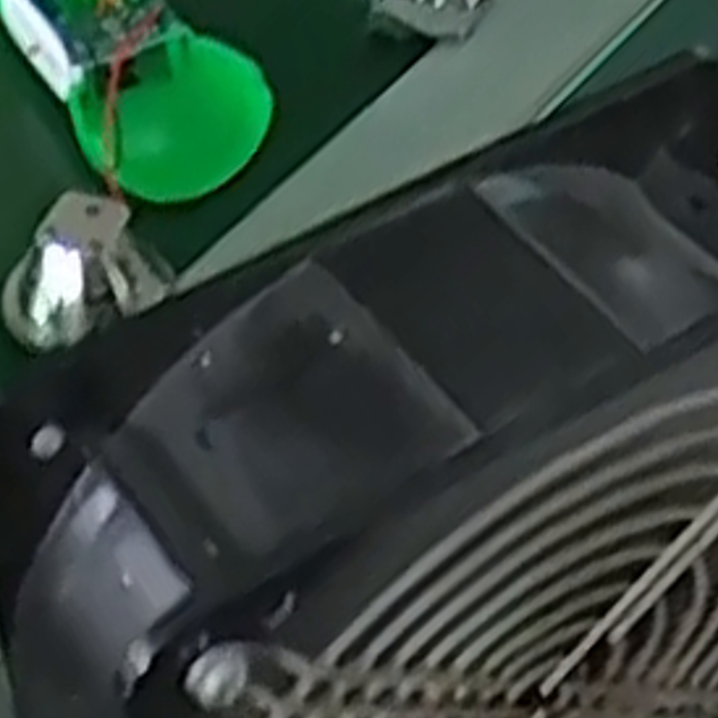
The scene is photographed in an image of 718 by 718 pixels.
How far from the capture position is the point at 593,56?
1.502 feet

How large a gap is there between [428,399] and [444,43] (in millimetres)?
253

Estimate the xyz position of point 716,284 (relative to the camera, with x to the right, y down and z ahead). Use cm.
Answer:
(5.6, -1.2, 29.2)

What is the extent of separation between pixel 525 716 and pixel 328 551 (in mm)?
77

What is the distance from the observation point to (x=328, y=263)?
0.883 ft

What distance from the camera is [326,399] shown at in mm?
256

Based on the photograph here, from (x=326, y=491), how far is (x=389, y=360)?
0.023 metres

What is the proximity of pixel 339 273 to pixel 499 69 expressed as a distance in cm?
21.7

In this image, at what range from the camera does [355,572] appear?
0.810 ft

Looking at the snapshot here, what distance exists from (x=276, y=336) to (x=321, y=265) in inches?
0.53

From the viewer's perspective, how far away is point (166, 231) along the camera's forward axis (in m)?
0.458

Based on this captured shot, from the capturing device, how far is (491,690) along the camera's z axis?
0.295 meters

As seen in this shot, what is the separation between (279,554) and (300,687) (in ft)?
0.063

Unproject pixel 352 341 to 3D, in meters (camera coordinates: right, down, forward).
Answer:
(-0.001, -0.002, 0.260)

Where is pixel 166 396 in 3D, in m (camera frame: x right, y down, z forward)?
(-0.028, 0.006, 0.264)

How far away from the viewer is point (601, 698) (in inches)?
12.67

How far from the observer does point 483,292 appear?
0.884ft

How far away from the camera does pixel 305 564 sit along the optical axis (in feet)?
0.800
